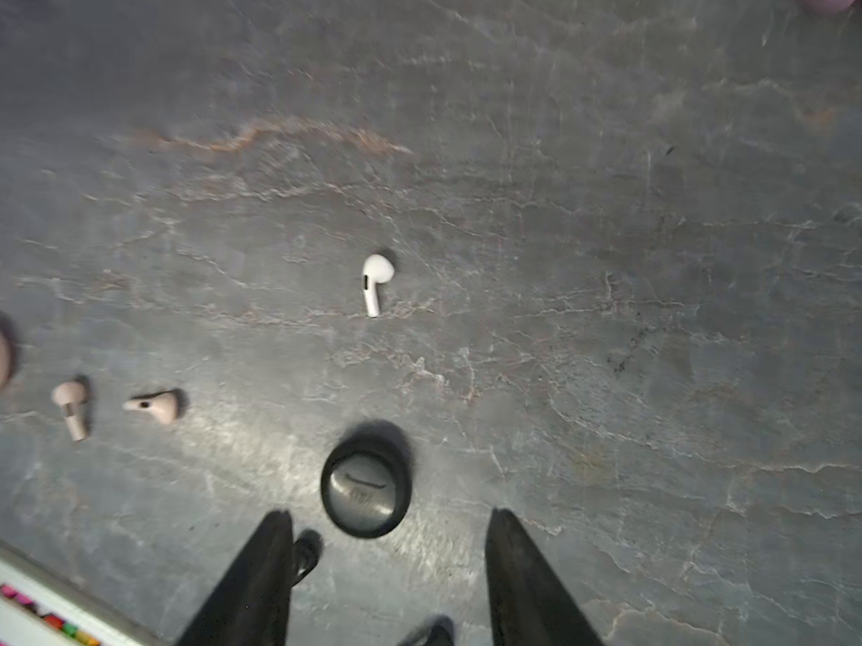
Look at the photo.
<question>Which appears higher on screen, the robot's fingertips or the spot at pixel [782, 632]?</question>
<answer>the robot's fingertips</answer>
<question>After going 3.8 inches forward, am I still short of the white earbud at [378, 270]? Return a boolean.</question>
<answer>true</answer>
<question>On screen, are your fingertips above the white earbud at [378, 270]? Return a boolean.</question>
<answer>false</answer>
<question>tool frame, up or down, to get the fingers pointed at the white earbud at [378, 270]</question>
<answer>down</answer>
